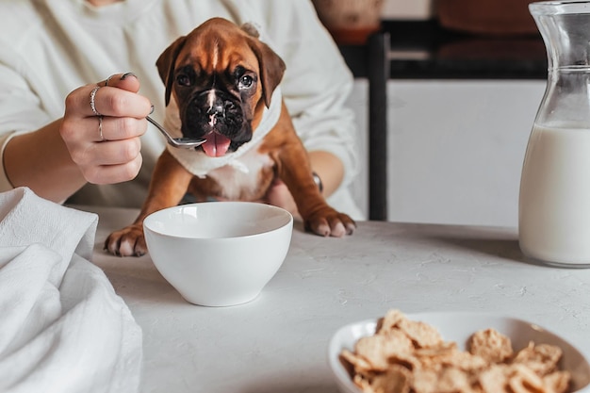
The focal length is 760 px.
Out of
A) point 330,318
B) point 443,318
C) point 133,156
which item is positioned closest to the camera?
point 443,318

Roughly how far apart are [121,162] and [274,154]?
202mm

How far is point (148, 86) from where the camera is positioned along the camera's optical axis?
116 cm

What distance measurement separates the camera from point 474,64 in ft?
6.27

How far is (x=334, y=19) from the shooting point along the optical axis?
2.09 metres

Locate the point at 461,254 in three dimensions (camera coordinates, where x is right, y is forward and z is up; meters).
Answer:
(0.18, 0.82, -0.06)

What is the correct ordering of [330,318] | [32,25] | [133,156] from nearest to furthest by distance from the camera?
[330,318] < [133,156] < [32,25]

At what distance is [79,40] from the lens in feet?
3.78

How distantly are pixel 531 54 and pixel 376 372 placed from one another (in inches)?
65.9

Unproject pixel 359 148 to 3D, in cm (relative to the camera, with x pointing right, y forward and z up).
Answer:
(18, 208, 13)

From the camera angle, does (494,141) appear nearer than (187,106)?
No

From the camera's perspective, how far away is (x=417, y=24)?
92.7 inches

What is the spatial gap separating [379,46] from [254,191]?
48 centimetres

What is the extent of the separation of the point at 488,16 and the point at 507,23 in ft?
0.19

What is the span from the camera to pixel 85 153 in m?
0.77

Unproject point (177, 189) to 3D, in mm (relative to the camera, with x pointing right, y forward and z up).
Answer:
(-135, 873, 8)

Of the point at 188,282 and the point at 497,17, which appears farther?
the point at 497,17

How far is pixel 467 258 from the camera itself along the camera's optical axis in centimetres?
80

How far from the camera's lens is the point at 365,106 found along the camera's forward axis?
2035mm

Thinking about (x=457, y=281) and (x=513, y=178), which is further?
(x=513, y=178)

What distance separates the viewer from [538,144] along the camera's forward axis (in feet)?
2.54

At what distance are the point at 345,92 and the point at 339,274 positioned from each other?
612 millimetres

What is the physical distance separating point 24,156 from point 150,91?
0.29 m
